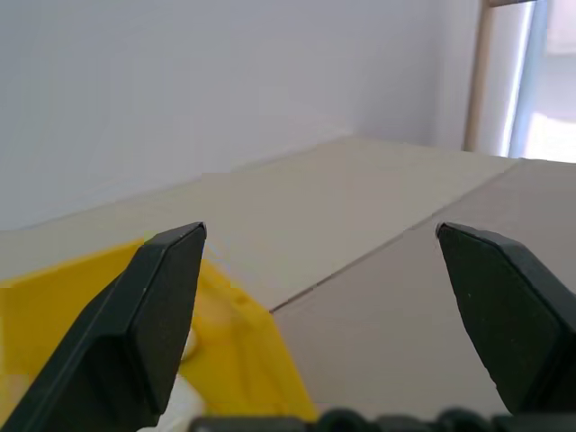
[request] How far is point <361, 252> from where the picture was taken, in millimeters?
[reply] 365 mm
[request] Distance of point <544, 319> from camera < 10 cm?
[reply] yes
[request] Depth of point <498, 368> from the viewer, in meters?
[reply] 0.073 m
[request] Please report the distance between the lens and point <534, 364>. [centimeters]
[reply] 6.3 cm
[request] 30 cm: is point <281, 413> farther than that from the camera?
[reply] no
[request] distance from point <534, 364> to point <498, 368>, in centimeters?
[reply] 1.1 cm
